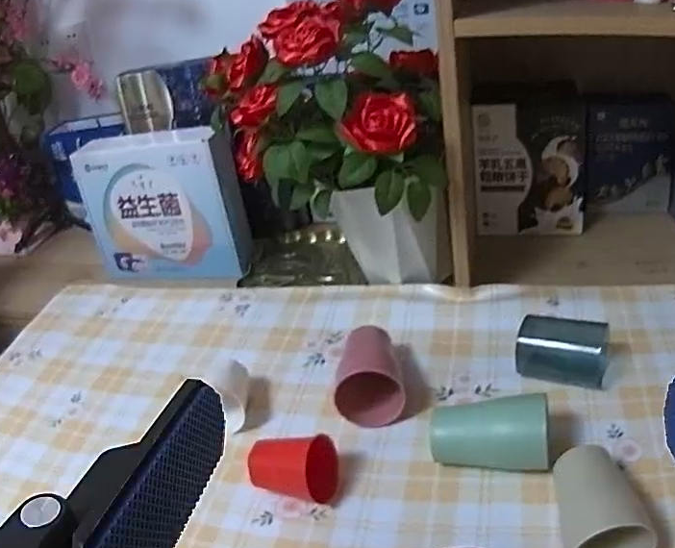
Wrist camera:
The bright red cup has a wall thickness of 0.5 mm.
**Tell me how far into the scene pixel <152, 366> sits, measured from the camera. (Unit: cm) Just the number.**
74.8

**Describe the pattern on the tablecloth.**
Checked, with small flowers

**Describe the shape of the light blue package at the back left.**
It is a rectangular box.

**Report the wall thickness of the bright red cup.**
The bright red cup's wall is 0.5 mm thick.

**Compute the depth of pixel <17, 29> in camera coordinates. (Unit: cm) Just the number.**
98.8

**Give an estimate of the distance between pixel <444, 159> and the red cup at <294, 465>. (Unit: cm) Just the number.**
38.7

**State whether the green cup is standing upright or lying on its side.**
Lying on its side

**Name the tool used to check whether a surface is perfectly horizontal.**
A spirit level

